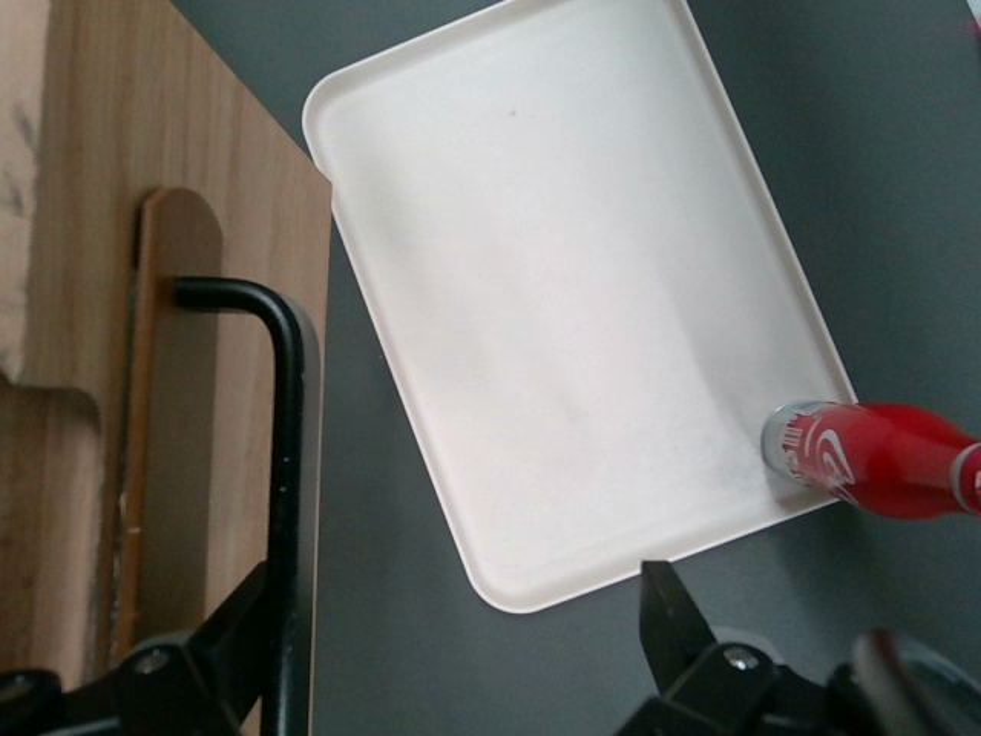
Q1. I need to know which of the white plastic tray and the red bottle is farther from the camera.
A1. white plastic tray

